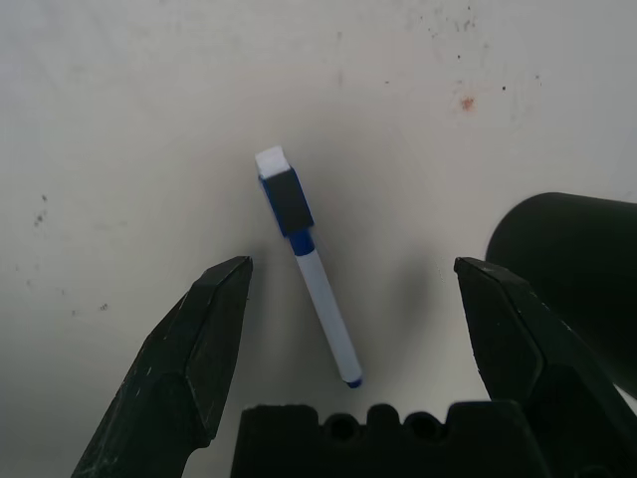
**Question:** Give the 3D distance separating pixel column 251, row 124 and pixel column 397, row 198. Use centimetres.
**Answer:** 6.6cm

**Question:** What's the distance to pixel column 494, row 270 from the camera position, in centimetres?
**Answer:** 10.7cm

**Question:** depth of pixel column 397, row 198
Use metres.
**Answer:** 0.162m

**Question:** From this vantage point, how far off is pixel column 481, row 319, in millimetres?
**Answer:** 106mm

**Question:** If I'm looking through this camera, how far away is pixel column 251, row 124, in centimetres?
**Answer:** 13.9cm

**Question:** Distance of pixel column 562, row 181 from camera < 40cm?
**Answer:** Yes

